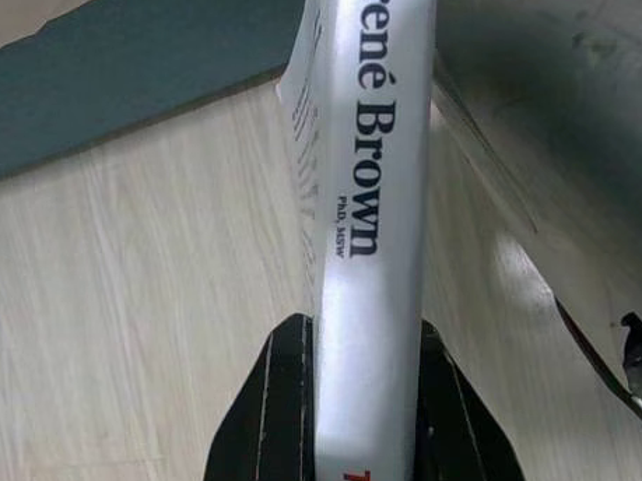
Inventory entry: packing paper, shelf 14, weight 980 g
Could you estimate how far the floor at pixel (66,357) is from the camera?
Its depth is about 56.5 centimeters.
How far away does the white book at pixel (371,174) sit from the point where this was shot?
That's 6.7 centimeters.
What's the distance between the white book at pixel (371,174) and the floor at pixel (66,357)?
I get 57.7 centimeters.
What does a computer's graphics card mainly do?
It processes and produces the images shown on a display.
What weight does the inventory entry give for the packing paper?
980 g
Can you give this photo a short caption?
A gripper holds a silvery-white printed item above a pale wood-look floor.
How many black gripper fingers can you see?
You can see two black gripper fingers.
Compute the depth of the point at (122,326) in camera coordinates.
Estimated at 53.8 centimeters.
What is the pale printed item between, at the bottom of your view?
Your two black gripper fingers
